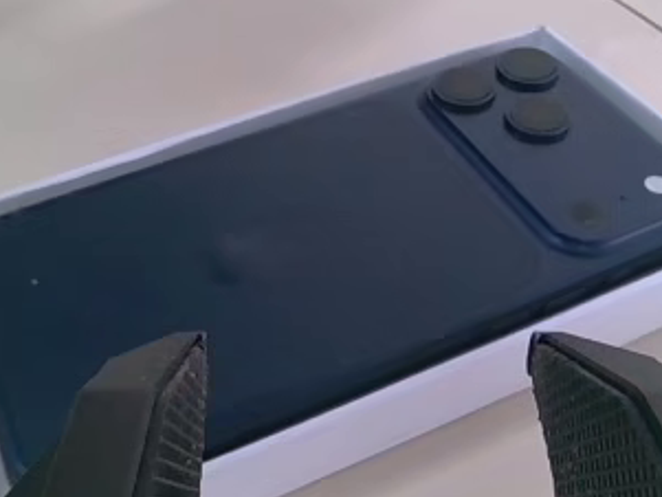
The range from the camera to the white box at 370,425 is 7 inches.
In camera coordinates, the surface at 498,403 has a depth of 7 inches.
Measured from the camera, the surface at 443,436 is 7 inches away.
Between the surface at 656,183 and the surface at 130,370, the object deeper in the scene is the surface at 656,183.
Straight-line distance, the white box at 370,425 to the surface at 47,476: 4 inches.
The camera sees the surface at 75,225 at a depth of 8 inches.
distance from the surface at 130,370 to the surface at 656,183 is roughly 6 inches
